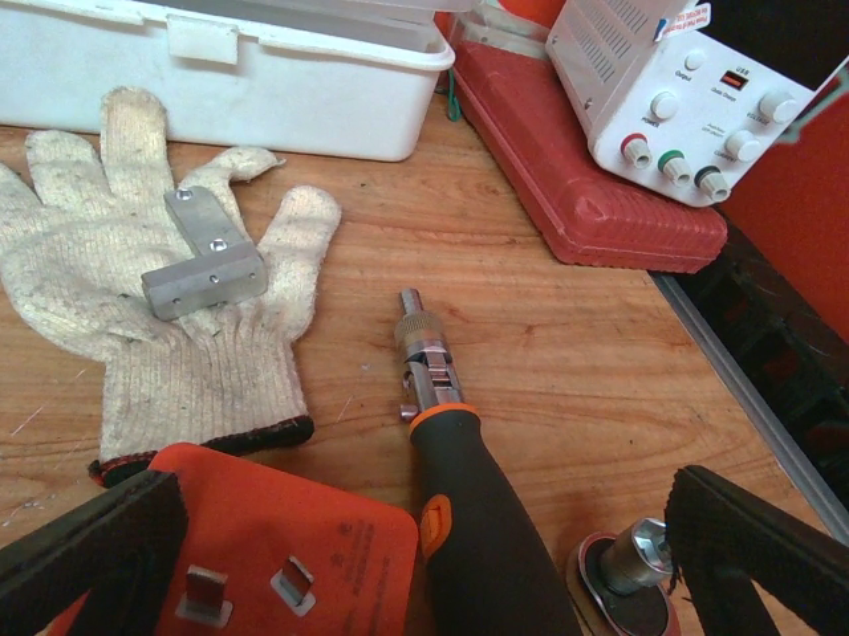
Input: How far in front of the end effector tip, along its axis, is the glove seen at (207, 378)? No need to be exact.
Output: It's 3 in.
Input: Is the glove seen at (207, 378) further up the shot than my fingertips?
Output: Yes.
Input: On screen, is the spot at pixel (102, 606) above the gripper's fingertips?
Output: No.
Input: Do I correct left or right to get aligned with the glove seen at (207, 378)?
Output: Left, as far as I can tell.
